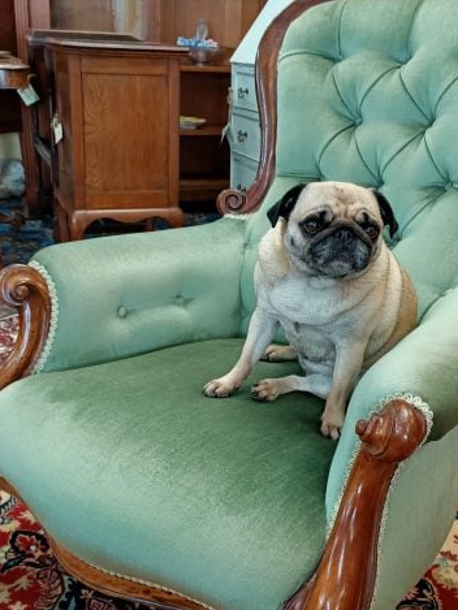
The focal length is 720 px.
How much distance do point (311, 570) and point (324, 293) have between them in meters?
0.49

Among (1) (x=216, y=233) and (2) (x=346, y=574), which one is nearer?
(2) (x=346, y=574)

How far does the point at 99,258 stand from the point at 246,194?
1.44ft

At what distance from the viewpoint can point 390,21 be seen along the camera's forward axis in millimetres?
1499

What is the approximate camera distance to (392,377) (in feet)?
2.92

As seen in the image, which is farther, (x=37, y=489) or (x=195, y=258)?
(x=195, y=258)

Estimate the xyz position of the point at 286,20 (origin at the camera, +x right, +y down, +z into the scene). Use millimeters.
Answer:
(135, -658, 1678)

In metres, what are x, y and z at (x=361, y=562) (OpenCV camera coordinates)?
(0.17, 0.33, 0.91)

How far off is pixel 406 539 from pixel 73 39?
10.8 ft

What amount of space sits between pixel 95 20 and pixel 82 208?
68.5 inches

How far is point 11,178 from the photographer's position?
5.35 m

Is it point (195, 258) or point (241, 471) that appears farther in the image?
point (195, 258)

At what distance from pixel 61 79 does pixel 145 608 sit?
250 cm

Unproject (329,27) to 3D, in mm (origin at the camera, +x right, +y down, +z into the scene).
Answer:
(222, -607, 1588)

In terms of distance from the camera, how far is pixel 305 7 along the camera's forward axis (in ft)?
5.46

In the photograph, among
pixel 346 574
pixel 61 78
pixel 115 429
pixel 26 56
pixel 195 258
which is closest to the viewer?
pixel 346 574

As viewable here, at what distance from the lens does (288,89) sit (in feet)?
5.27

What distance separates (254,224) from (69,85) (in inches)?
72.2

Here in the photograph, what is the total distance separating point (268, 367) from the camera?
1.48 meters

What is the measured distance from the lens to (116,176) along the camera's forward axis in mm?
3302

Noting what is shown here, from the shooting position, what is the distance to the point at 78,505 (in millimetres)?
1089

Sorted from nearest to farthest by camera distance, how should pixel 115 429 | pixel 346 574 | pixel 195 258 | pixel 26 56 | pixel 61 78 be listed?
pixel 346 574 → pixel 115 429 → pixel 195 258 → pixel 61 78 → pixel 26 56

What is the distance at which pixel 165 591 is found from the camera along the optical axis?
108 cm
